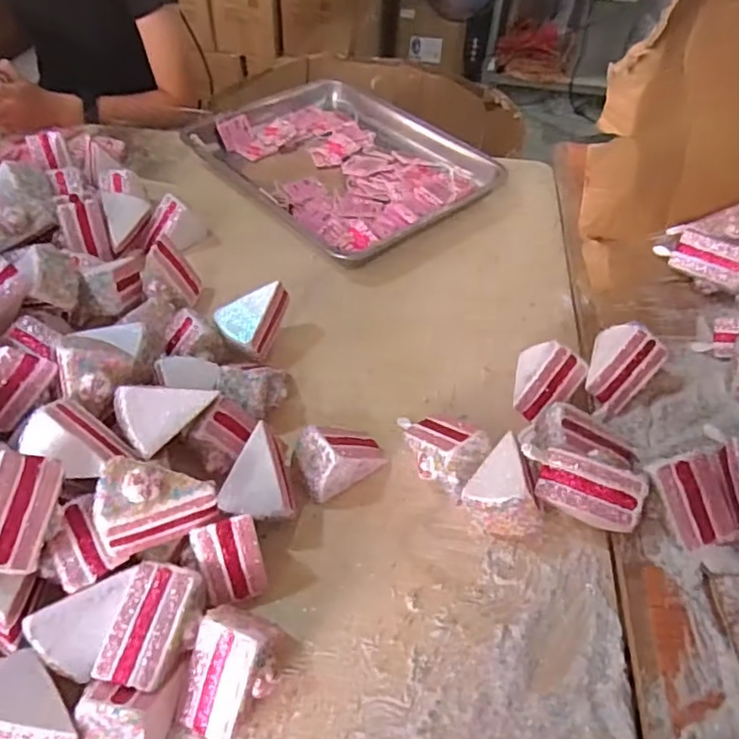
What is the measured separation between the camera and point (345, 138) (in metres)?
1.14

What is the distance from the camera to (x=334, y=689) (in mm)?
501

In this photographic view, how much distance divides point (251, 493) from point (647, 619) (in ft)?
1.20

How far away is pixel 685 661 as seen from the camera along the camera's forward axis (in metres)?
0.50

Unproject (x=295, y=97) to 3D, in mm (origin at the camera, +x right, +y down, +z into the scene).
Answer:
(-147, -543, 1201)

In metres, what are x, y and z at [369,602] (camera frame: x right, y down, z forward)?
(0.000, 0.213, 0.550)

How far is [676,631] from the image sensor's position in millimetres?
519

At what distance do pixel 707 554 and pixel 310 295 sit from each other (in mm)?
559

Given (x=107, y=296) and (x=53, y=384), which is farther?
(x=107, y=296)

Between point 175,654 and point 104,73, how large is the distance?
120.2 centimetres

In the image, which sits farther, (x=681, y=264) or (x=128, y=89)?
(x=128, y=89)

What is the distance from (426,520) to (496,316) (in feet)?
1.10

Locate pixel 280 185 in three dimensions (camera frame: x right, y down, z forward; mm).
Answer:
(-149, -309, 1012)

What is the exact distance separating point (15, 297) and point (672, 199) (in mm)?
845

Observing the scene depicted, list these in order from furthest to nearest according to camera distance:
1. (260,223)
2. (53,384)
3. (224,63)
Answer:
1. (224,63)
2. (260,223)
3. (53,384)

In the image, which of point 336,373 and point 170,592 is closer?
point 170,592

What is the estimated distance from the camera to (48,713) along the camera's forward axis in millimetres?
438

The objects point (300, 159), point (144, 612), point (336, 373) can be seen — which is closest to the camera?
point (144, 612)

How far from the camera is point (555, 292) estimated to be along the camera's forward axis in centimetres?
84.2

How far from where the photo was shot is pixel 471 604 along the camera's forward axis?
547mm

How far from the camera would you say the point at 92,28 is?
121.5 centimetres

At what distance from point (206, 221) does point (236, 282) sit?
0.17 m

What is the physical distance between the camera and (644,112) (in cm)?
71.4
